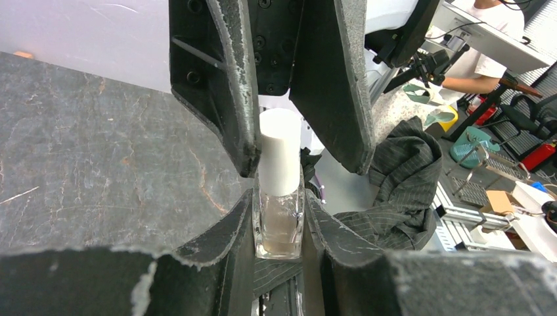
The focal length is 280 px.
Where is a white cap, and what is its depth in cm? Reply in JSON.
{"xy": [279, 120], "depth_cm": 9.5}
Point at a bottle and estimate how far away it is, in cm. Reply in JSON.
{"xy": [279, 197], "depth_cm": 11.0}
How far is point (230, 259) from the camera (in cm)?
6.5
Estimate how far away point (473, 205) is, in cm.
231.9
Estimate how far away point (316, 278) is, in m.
0.085
